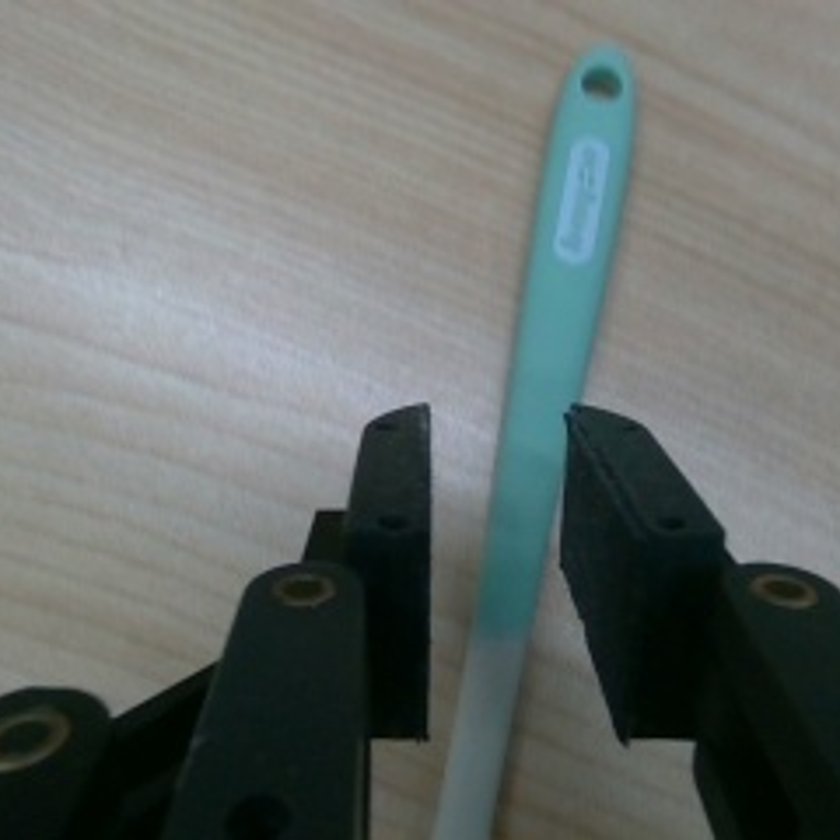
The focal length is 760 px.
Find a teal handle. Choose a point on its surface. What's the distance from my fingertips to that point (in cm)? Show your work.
Where the fingertips would meet: at (496, 463), depth ~ 11.2 cm
Teal handle: at (589, 155), depth ~ 13.8 cm
Ahead = object depth - fingertip depth = 13.8 - 11.2 = 2.6 cm
Right of the fingertips ~ 1.9 cm
Down from the fingertips ~ -5.4 cm
Total distance = sqrt(ahead**2 + right**2 + down**2) = sqrt(2.6**2 + 1.9**2 + (-5.4)**2) = 6.3 cm
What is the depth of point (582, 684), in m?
0.13
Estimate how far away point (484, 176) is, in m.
0.14
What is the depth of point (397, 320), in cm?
13.8
